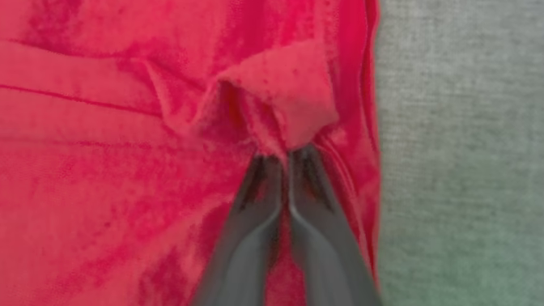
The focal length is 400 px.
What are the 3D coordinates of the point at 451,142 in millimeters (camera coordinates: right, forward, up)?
(42, 92, 3)

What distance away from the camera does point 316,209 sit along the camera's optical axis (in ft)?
0.26

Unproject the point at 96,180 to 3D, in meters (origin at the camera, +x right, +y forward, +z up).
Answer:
(-0.047, 0.108, -0.007)

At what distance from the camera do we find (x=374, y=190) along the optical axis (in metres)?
0.09

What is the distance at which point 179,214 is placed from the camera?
0.10 metres

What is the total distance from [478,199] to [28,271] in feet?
0.39

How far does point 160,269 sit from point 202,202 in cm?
2.0

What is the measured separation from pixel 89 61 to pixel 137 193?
0.127 ft

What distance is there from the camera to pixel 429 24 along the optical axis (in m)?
0.10

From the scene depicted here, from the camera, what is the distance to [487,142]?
9.1cm

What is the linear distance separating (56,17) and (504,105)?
0.401ft

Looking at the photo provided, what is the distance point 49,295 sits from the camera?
4.26 inches

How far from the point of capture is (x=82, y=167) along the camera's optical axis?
0.358ft

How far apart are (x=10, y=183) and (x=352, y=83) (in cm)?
9.8

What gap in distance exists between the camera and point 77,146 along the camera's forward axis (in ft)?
0.36

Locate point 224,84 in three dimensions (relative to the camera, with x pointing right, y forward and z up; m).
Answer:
(-0.011, 0.091, 0.016)

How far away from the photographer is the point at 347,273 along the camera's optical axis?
0.216 feet
